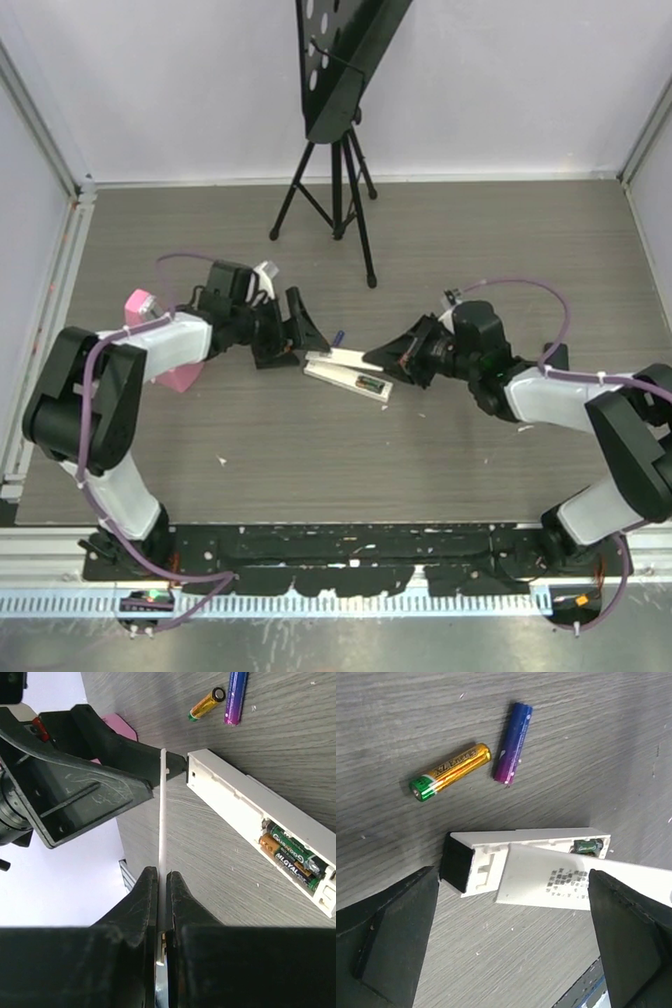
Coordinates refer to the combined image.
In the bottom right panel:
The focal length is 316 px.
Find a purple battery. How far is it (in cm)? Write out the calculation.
Position in the image: (512, 743)
Opposite edges: (502, 782), (523, 704)
Span in pixels = √((523 - 502)² + (782 - 704)²) = 81 px
True span ≈ 4.2 cm
Distance from the camera = focal length × true span / span in pixels = 316 × 4.2 / 81 = 16.4 cm
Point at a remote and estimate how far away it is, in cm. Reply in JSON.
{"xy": [484, 866], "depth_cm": 16.3}
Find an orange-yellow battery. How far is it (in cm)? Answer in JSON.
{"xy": [451, 771], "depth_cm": 14.5}
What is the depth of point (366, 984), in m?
0.079
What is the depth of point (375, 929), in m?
0.085
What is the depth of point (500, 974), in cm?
25.7
